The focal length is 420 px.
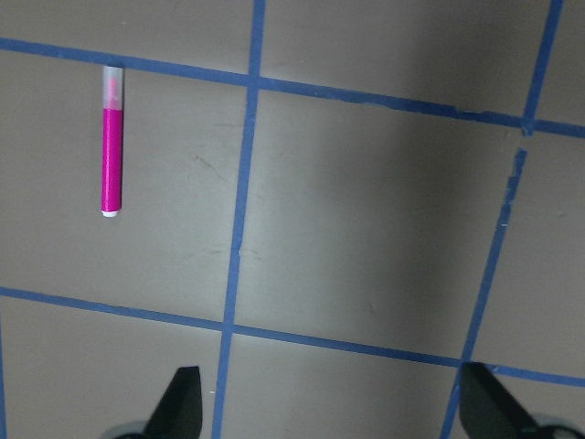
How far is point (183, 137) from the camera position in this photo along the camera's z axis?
38.2 cm

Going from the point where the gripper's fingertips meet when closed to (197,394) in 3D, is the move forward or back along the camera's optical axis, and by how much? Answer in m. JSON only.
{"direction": "back", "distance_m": 0.019}

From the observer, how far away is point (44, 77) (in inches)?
14.68

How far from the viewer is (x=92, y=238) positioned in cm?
41.2

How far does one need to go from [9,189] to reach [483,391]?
1.428 feet

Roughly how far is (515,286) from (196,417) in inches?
14.34

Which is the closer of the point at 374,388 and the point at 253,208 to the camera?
the point at 253,208

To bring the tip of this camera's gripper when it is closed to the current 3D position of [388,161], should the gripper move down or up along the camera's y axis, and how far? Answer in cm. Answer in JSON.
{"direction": "up", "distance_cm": 11.1}

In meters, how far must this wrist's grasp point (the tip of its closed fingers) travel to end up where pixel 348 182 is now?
0.248

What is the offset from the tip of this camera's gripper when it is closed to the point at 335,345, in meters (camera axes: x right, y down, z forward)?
(0.028, 0.069, 0.272)

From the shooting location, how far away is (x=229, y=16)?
1.162 ft

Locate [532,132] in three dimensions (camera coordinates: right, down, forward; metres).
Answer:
(0.207, -0.078, 0.369)

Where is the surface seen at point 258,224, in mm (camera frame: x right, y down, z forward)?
(-35, 3, 402)

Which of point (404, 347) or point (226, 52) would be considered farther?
point (404, 347)

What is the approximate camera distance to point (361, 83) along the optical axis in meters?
0.364

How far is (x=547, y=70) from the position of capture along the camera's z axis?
0.355 m

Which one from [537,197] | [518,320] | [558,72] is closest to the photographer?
[558,72]

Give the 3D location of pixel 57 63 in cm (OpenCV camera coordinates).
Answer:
(-20.8, -13.8, 36.9)

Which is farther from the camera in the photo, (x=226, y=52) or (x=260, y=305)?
(x=260, y=305)

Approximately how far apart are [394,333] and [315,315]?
0.081m

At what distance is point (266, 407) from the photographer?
455mm

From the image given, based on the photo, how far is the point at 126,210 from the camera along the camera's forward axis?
0.403 m

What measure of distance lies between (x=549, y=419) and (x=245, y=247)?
36.8cm

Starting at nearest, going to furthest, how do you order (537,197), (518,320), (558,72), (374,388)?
(558,72)
(537,197)
(518,320)
(374,388)

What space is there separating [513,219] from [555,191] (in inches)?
1.70

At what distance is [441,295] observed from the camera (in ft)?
1.355

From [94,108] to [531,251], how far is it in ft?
1.384
